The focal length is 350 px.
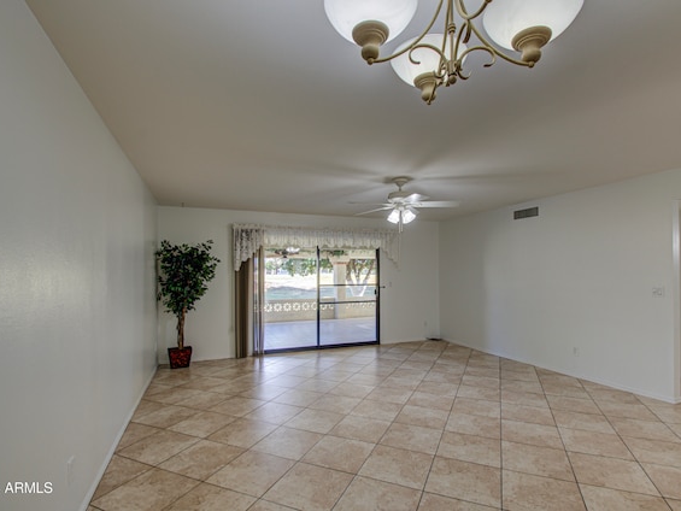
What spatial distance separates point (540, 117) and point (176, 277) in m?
4.69

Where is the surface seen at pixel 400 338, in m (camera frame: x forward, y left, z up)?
(6.88, -1.19, -1.62)

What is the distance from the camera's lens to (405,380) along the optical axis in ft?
14.8

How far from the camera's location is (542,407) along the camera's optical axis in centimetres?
351

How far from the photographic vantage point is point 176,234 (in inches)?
220

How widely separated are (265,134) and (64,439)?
2146mm

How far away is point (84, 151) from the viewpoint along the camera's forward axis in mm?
2106

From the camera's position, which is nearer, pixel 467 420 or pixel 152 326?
pixel 467 420

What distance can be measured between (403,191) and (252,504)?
3.14 meters

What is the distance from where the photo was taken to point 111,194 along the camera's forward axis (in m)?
2.67

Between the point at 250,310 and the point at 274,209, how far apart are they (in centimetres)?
169

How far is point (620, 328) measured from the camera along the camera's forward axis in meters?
3.97

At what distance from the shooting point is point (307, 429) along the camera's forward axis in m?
3.15

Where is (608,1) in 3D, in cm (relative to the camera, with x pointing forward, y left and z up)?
(129, -101, 96)

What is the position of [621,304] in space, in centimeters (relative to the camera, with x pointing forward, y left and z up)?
(396, -324, -56)

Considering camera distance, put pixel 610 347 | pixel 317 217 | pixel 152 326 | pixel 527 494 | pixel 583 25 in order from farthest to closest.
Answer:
pixel 317 217, pixel 152 326, pixel 610 347, pixel 527 494, pixel 583 25

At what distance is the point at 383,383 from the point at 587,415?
212cm

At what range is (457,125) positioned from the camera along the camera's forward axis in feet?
7.86

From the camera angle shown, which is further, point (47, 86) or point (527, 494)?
point (527, 494)

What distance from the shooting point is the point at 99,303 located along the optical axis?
2374 millimetres

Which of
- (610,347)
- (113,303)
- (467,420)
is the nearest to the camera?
(113,303)

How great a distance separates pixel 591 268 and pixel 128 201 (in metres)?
5.16

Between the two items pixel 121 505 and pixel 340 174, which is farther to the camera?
pixel 340 174
